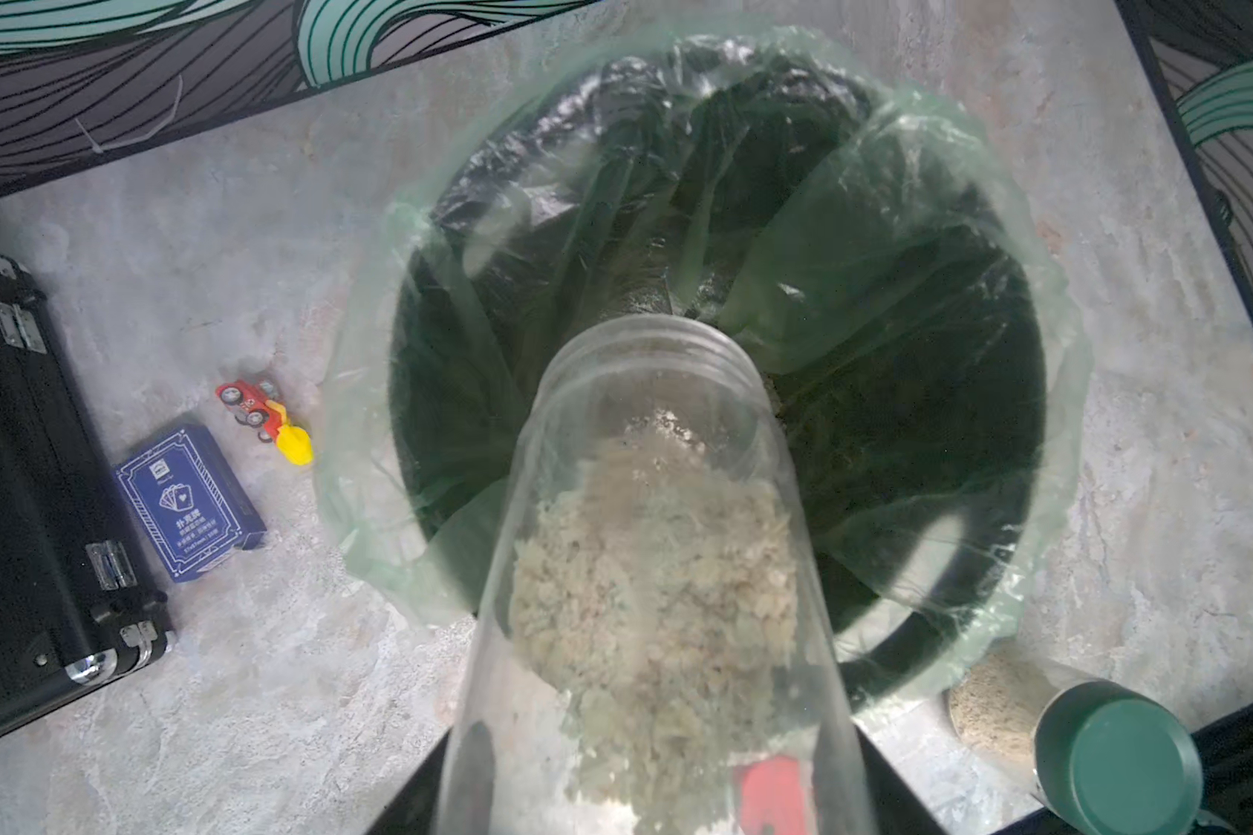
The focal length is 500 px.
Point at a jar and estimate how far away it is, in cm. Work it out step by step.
Pixel: (1079, 737)
Opposite edges: (1042, 800), (1118, 686)
Apparent size = sqrt((1118 - 1042)**2 + (800 - 686)**2) = 137 px
Real size ~ 7.8 cm
Distance from the camera = focal length * real size / apparent size = 500 * 7.8 / 137 = 28.5 cm
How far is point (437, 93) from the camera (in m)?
0.408
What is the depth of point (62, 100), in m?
0.368
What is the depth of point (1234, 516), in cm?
42.0
